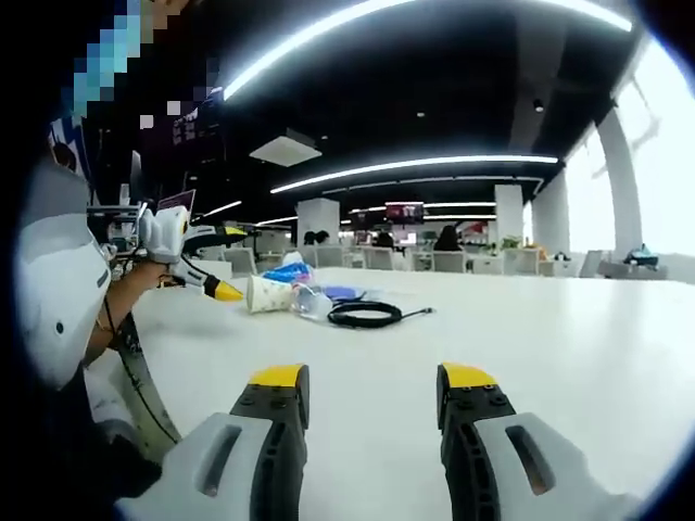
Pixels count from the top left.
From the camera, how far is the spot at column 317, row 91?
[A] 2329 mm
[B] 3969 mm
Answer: A
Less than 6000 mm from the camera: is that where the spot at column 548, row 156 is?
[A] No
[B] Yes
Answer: B
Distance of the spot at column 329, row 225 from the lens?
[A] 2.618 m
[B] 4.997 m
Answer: B
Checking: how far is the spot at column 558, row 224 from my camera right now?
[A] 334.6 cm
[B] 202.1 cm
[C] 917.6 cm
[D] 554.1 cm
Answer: A
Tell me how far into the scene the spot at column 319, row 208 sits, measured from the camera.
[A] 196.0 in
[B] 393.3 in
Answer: A
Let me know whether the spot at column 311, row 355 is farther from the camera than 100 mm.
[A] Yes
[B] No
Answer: A
